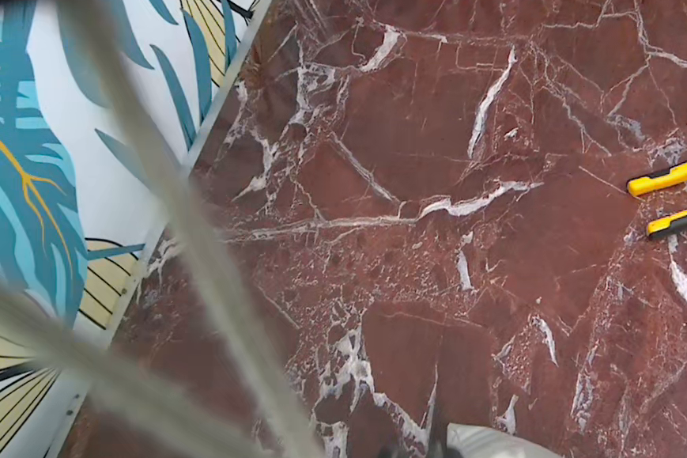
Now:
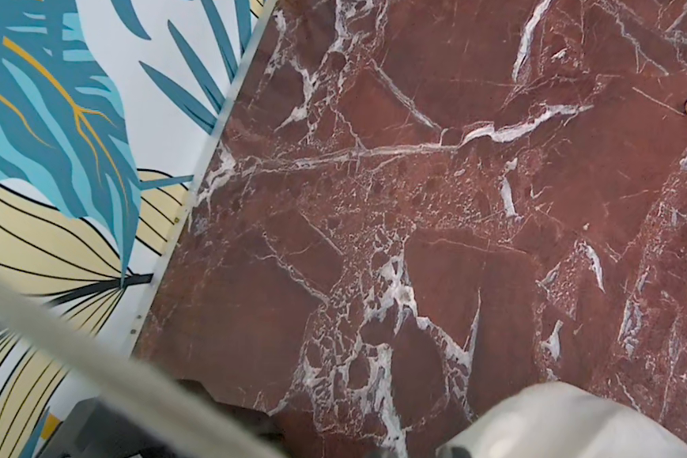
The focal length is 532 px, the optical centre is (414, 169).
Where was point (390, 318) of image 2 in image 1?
[346, 394]
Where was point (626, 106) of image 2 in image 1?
[573, 184]
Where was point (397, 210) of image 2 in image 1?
[355, 282]
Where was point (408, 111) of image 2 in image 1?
[367, 184]
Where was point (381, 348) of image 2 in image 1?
[336, 427]
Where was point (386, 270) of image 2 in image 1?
[343, 344]
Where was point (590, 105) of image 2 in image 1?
[540, 182]
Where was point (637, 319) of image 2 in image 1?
[589, 393]
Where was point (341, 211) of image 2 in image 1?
[298, 283]
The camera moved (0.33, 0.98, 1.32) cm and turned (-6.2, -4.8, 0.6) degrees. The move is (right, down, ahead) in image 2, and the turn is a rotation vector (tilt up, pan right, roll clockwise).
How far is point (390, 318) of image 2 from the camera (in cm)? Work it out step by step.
Same point in image 1: (346, 394)
Lens distortion: small, but non-square pixels can throw off triangulation
Estimated depth ≈ 44.3 cm
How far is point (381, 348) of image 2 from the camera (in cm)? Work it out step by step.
Same point in image 1: (336, 427)
Lens distortion: small, but non-square pixels can throw off triangulation
Estimated depth ≈ 43.5 cm
